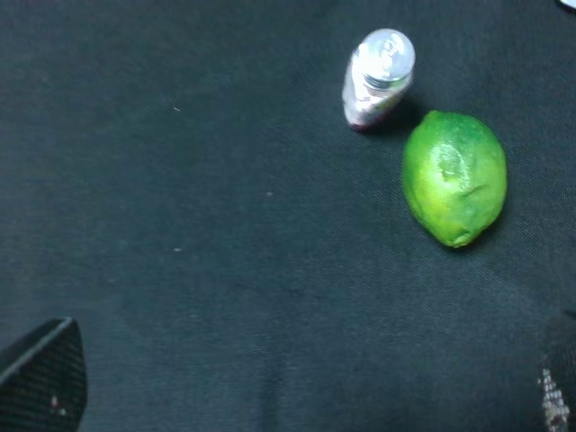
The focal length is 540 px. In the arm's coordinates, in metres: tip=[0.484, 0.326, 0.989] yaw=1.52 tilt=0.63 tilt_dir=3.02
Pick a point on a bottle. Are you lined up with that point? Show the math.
Bottle: pixel (378, 79)
Going straight down, the gripper lands at: (277, 346)
Gap right in the image ≈ 0.053 m
Gap up in the image ≈ 0.143 m
Image right, in the arm's axes = (cos(yaw), sin(yaw)) = (cos(1.52), sin(1.52)) = (0.051, 0.999)
Image up, in the arm's axes = (-sin(yaw), cos(yaw)) = (-0.999, 0.051)
Move = gap right * image right + gap up * image up = 0.053 * (0.051, 0.999) + 0.143 * (-0.999, 0.051) = (-0.140, 0.060) m
Target = tip + move = (0.484, 0.326) + (-0.140, 0.060) = (0.344, 0.386) m
Length of the move = sqrt((-0.140)^2 + 0.060^2) = 0.152 m
Lined up (within 0.02 m)? 0.152 >= 0.02, so no
